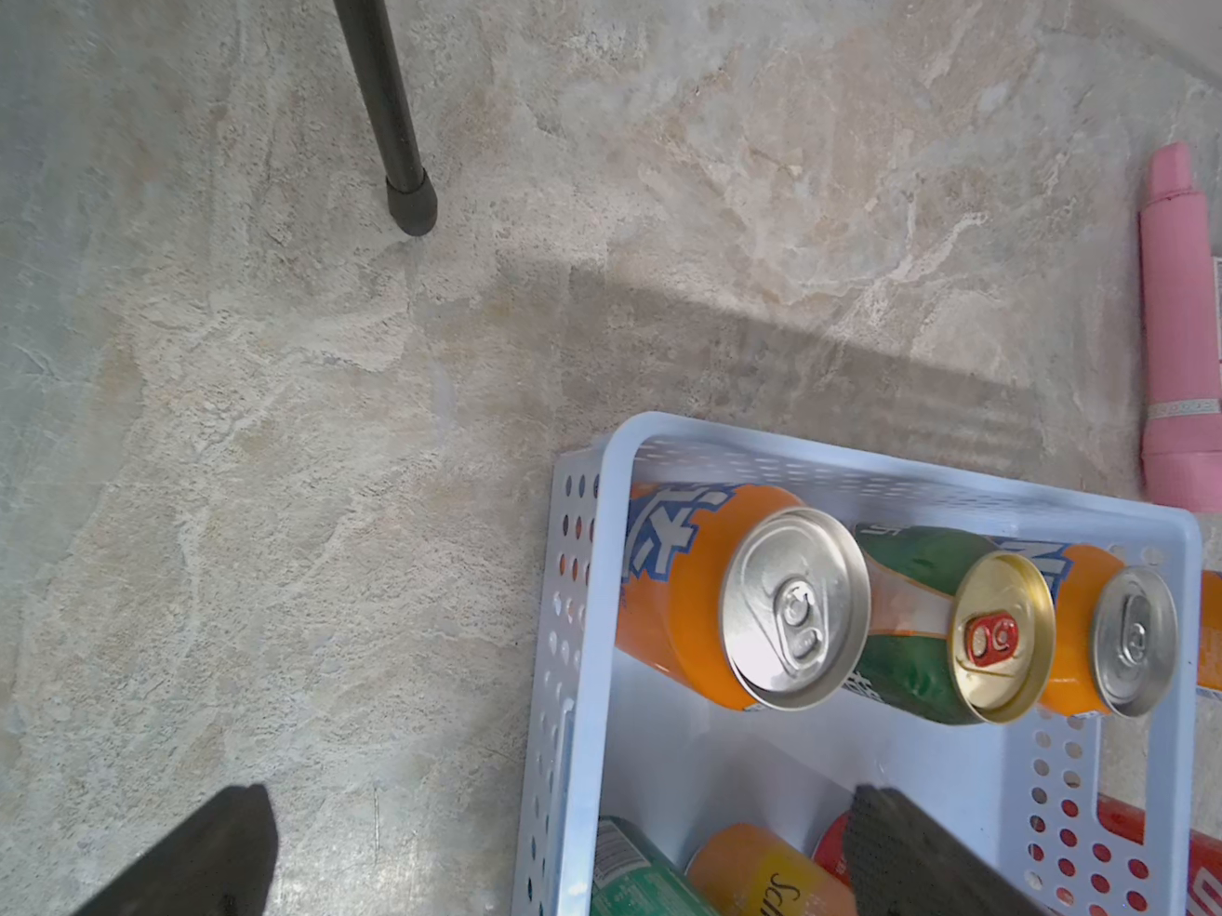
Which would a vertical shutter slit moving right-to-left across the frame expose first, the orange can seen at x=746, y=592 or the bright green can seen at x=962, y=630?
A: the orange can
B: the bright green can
B

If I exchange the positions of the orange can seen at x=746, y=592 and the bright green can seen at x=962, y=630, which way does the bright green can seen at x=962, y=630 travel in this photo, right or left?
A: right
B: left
B

